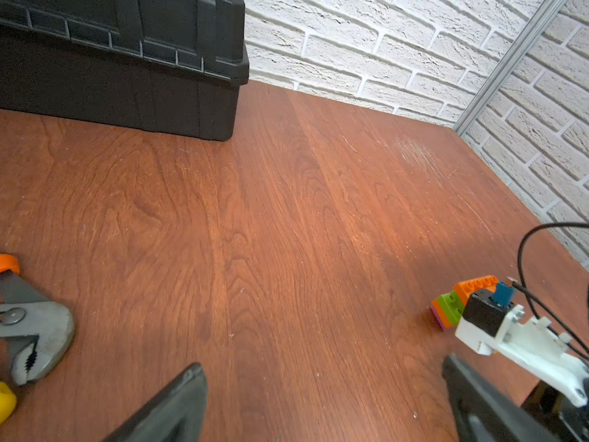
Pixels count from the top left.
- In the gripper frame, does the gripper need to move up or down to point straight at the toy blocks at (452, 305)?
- Down.
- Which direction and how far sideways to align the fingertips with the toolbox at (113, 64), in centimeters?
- Left: 24 cm.
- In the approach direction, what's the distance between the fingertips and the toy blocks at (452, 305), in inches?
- 6 in.
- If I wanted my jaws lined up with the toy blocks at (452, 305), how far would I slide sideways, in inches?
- Right: 6 in.
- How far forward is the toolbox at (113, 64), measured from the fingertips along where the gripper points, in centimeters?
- 26 cm.
